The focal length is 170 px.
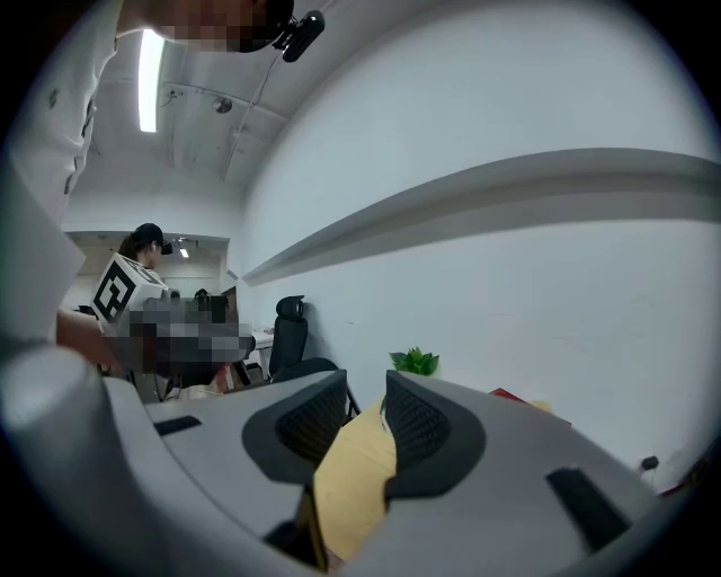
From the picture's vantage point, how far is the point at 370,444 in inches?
15.01

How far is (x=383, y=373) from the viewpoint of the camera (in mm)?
797

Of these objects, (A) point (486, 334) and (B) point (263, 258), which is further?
(B) point (263, 258)

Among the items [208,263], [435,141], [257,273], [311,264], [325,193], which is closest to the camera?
[435,141]

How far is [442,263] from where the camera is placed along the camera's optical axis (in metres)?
0.61

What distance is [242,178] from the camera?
224.7 centimetres

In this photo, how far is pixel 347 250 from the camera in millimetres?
946

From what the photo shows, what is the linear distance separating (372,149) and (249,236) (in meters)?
2.07

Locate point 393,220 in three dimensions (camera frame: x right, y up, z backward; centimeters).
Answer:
(13.7, 31.5, -74.2)

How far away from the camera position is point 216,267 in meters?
5.23

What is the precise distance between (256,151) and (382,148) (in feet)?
8.02

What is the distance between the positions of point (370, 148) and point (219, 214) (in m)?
2.87

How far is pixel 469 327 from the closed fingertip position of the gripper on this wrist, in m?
0.59

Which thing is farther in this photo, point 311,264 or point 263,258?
point 263,258

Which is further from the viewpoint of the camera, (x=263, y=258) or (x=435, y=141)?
(x=263, y=258)

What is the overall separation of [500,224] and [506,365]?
0.48 meters

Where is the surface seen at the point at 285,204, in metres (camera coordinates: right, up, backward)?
(-0.607, 0.656, -1.175)

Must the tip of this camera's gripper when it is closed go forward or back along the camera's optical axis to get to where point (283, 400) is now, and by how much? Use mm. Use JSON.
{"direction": "back", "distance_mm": 50}

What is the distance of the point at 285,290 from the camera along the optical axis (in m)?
1.51

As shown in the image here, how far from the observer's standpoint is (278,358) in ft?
3.59

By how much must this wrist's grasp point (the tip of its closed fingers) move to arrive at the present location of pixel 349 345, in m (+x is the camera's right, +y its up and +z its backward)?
(-0.074, -0.272, -0.845)

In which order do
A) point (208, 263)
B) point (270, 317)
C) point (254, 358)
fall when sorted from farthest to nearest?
point (208, 263), point (254, 358), point (270, 317)

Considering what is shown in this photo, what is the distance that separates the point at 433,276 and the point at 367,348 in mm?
495

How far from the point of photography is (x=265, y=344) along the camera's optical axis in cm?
142.9

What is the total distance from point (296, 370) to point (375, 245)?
774mm

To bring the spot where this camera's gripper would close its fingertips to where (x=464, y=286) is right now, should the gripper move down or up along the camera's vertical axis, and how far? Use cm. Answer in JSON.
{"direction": "up", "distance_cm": 6.1}

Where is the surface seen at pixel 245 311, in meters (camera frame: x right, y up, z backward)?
(-1.900, -0.361, -2.394)
